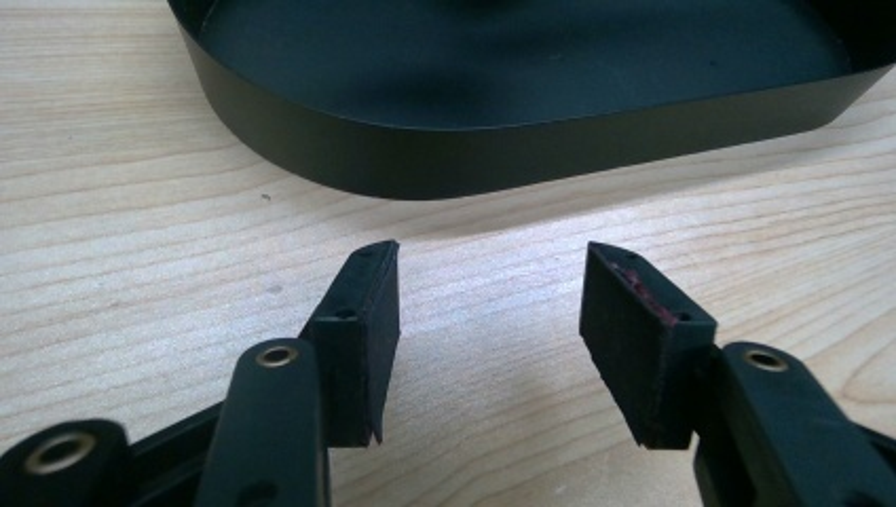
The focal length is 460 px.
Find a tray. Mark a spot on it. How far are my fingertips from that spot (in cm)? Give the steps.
Where the fingertips would meet: at (489, 280), depth ~ 11.2 cm
Tray: at (508, 138), depth ~ 12.4 cm
Forward = object depth - fingertip depth = 12.4 - 11.2 = 1.2 cm
Right of the fingertips ~ 0.6 cm
Down from the fingertips ~ -3.8 cm
Straight-line distance = sqrt(forward**2 + right**2 + down**2) = sqrt(1.2**2 + 0.6**2 + (-3.8)**2) = 4.0 cm
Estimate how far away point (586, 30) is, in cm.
19.8
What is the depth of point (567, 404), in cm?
11.5
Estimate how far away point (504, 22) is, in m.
0.192
